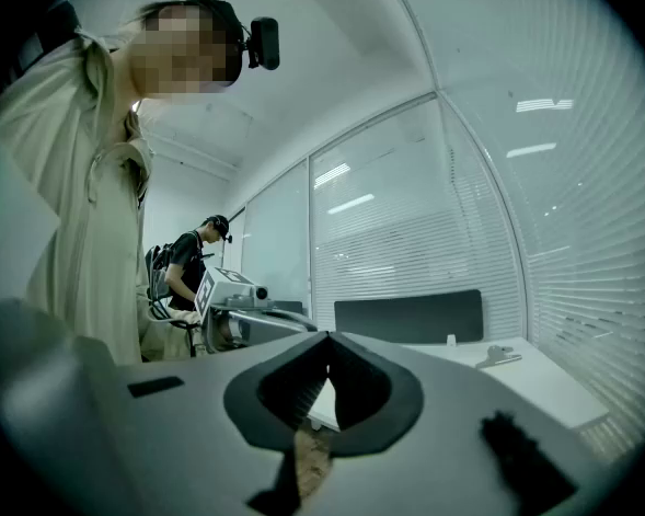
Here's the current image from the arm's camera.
- I need to know which of the point at [361, 274] and the point at [317, 93] is farther from the camera.
A: the point at [317, 93] B: the point at [361, 274]
- A
- Identify whichever of the point at [302, 196] and the point at [344, 321] lies farther from the camera.
A: the point at [302, 196] B: the point at [344, 321]
- A
- What is the distance between the camera and the point at [370, 217]?
A: 0.524m B: 1.917m C: 1.002m
- C
- If I'm looking through this camera, how far away is the point at [371, 321]?
A: 0.206m B: 0.538m C: 0.333m D: 0.870m
- D
- Checking: how far is the point at [359, 216] from my camera right now?
A: 1.052m B: 0.623m
- A
